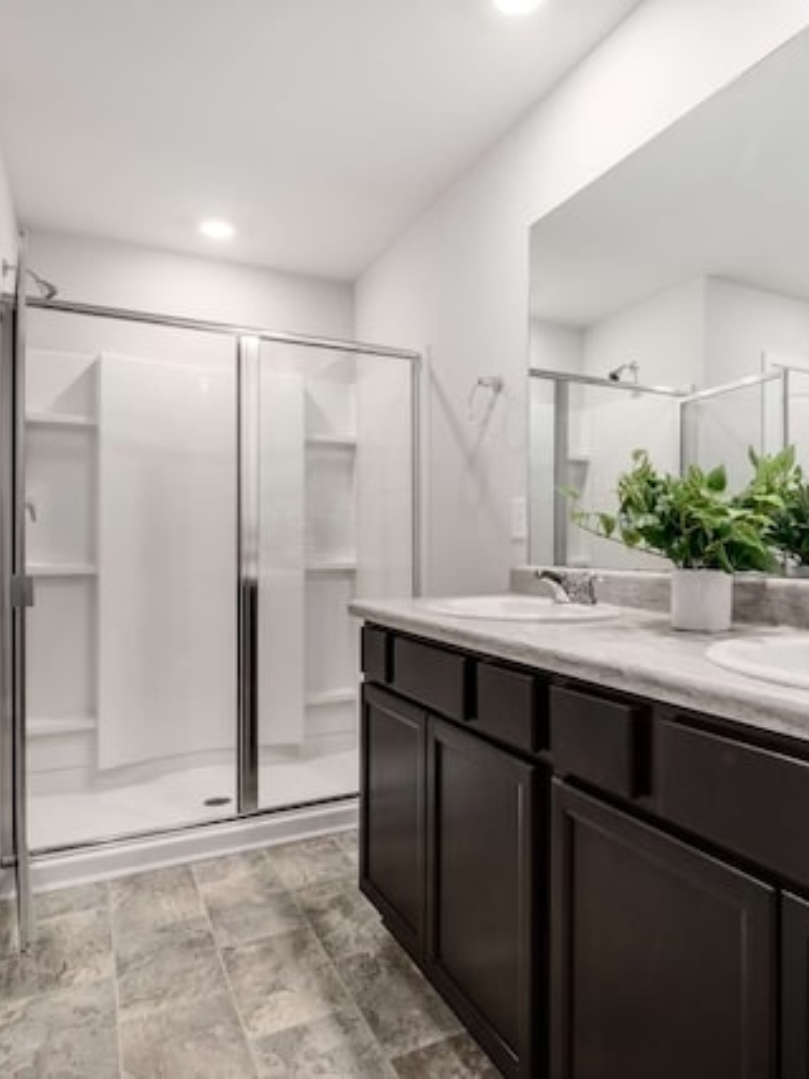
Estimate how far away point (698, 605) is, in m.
1.413
